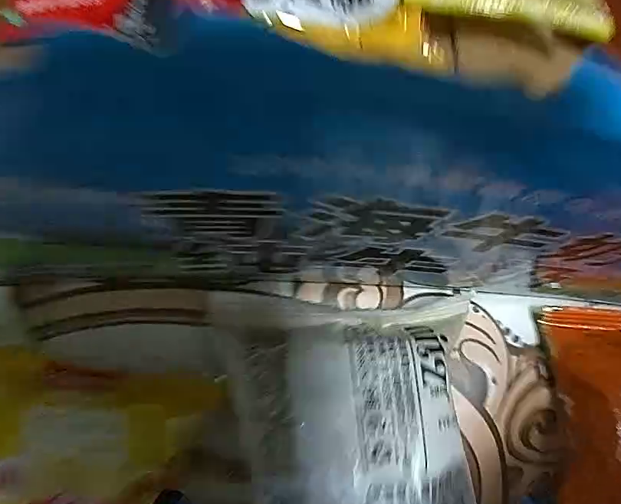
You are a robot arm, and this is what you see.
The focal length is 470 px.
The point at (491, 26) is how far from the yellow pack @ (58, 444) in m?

0.206

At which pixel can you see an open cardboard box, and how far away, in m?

Open cardboard box not visible.

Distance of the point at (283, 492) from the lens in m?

0.122

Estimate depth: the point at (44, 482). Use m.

0.117

